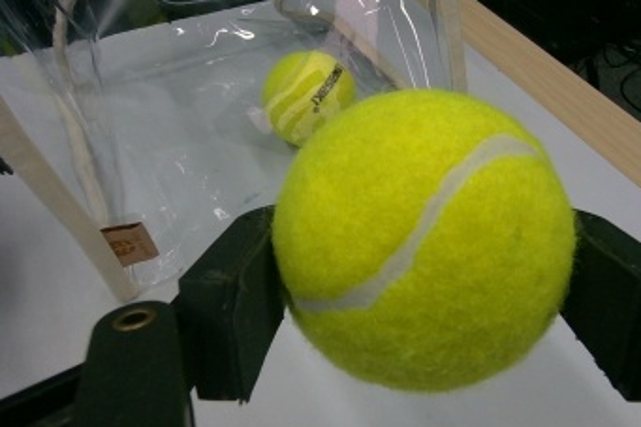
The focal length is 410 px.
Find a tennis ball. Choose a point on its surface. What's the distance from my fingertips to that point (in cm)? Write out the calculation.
Where the fingertips would meet: pixel (415, 232), depth: about 11.2 cm
Tennis ball: pixel (423, 222), depth: about 6.7 cm
Forward = object depth - fingertip depth = 6.7 - 11.2 = -4.5 cm
Right of the fingertips: about -0.2 cm
Down from the fingertips: about -0.4 cm
Distance = sqrt(forward^2 + right^2 + down^2) = sqrt((-4.5)^2 + (-0.2)^2 + (-0.4)^2) = 4.5 cm
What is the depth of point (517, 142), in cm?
7.4
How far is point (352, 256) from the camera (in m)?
0.07
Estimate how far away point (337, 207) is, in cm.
7.0
